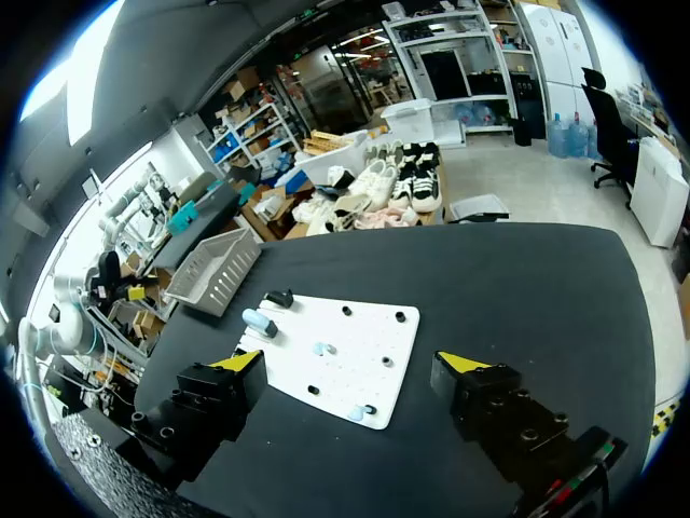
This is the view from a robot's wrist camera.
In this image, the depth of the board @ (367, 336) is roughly 28.6 centimeters.
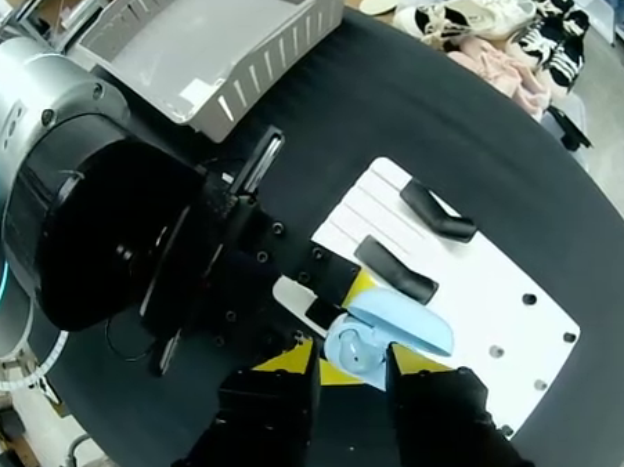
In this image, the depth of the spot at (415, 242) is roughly 24.1 centimeters.
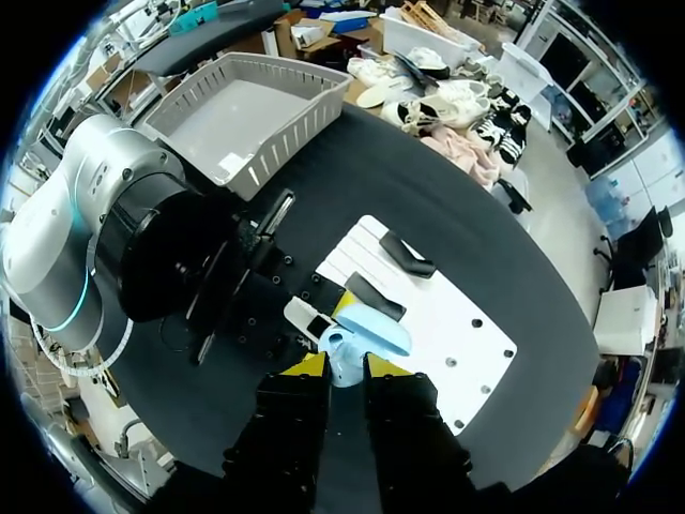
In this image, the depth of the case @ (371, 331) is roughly 11.7 centimeters.
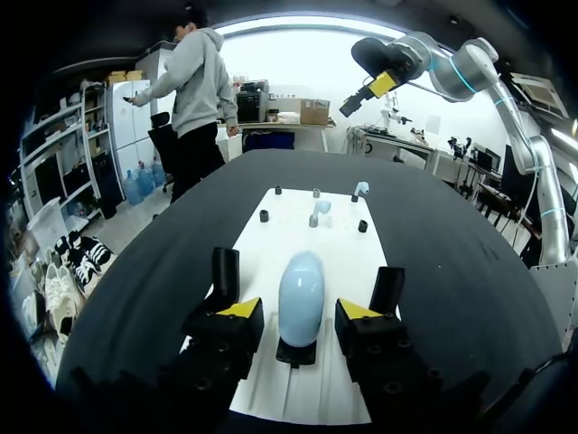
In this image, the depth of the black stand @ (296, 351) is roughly 8.7 centimeters.
